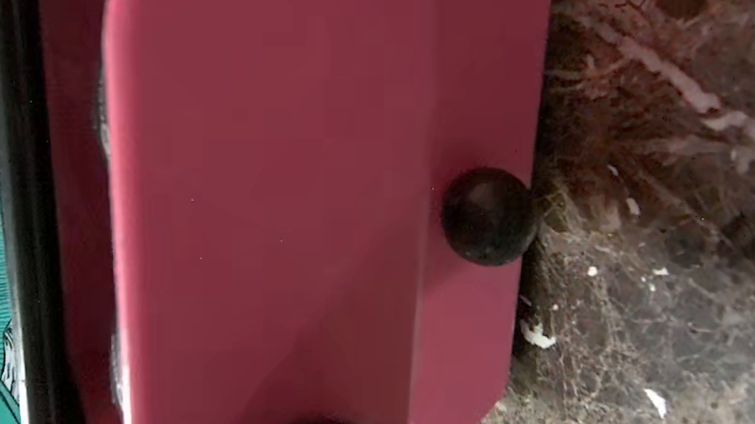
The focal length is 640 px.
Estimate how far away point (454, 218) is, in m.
0.208
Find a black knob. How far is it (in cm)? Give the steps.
Pixel: (490, 222)
Opposite edges: (488, 169), (488, 266)
Size in the image = 266 − 169 = 97 px
Actual size ≈ 3.0 cm
Distance from the camera = focal length × actual size / size in the image = 640 × 3.0 / 97 = 19.8 cm
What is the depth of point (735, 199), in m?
0.163
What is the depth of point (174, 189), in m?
0.085
